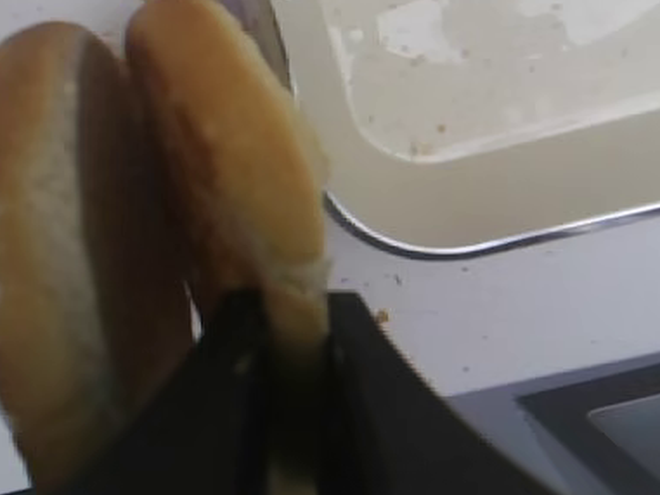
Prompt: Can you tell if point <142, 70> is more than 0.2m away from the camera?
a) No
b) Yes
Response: a

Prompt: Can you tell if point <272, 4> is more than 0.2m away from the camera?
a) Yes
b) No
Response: b

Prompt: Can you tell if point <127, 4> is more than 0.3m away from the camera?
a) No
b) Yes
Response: a

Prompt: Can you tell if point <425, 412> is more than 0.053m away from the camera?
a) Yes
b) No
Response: a

